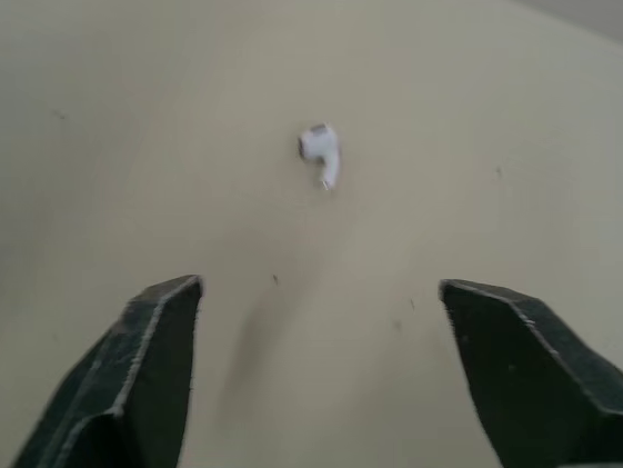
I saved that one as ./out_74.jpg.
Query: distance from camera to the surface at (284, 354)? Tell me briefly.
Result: 0.130 m, roughly.
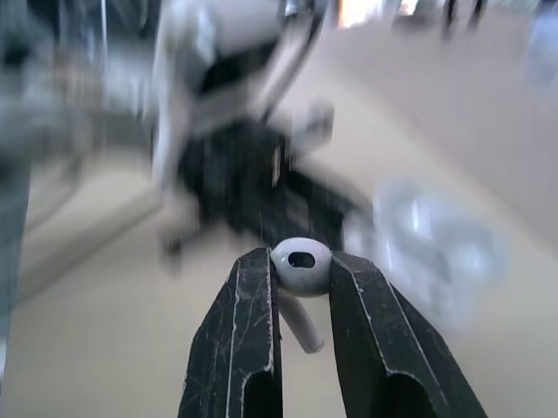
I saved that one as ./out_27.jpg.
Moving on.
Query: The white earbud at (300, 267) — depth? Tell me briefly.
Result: 0.097 m from the camera.
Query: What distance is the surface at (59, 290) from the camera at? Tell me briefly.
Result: It's 0.293 m away.
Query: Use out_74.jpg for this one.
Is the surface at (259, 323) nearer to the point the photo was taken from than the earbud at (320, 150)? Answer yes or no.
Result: yes
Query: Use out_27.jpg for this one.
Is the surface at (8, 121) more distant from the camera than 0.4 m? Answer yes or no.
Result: no
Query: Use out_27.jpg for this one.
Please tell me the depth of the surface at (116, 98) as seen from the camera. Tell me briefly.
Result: Somewhere near 0.254 m.
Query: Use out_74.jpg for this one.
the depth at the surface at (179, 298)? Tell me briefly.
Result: About 0.085 m.
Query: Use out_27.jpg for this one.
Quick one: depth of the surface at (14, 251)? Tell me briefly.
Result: Depth: 0.328 m.
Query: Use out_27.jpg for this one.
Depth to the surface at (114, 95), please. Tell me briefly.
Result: Maybe 0.254 m.
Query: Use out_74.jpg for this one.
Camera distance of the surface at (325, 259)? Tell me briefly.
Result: About 0.151 m from the camera.
